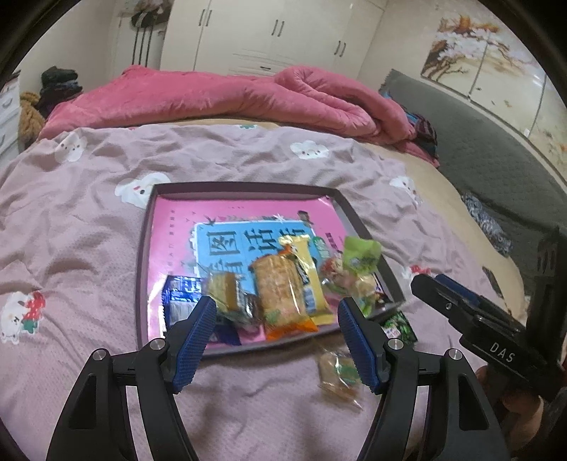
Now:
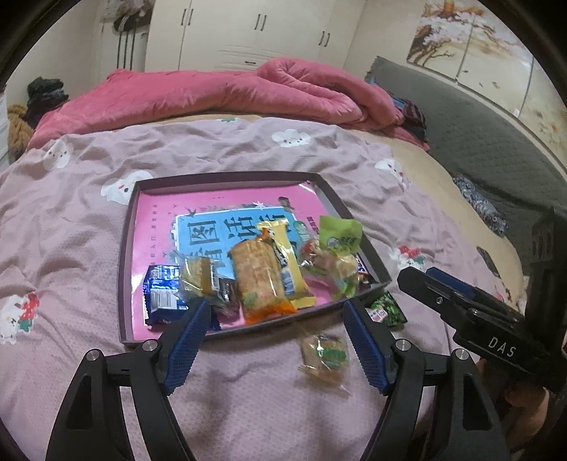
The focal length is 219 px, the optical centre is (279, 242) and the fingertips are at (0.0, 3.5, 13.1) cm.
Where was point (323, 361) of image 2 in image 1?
[341, 379]
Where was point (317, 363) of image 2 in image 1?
[334, 380]
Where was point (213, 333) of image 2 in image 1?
[234, 348]
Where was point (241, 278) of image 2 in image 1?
[264, 293]
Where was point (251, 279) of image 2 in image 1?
[274, 295]
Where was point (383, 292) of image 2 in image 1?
[396, 311]
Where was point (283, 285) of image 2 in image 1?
[305, 303]
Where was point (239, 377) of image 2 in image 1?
[258, 392]
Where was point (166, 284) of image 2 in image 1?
[187, 297]
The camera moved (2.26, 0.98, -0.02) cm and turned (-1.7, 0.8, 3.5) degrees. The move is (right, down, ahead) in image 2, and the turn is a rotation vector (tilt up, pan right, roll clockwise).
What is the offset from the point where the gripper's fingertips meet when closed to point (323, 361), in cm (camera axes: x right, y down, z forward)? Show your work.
Match in image 1: (341, 379)
Lens distortion: too large to triangulate
Depth by eye ≈ 17.3 cm
Right of the camera ≈ 4.0 cm
Down from the camera ≈ 10.7 cm
From the fingertips = (right, down, depth) - fingertips = (4.0, 10.7, 17.3) - (0.0, 3.5, 13.1) = (4.0, 7.2, 4.2) cm
If I closed now, would that point be between the fingertips? no
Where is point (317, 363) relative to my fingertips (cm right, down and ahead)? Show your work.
Match in image 1: (334, 380)
Lens distortion: too large to triangulate
Depth by eye ≈ 17.2 cm
Right of the camera ≈ 3.4 cm
Down from the camera ≈ 10.7 cm
From the fingertips = (right, down, depth) - fingertips = (3.4, 10.7, 17.2) - (0.0, 3.5, 13.1) = (3.4, 7.2, 4.1) cm
If I closed now, would that point be between the fingertips? no
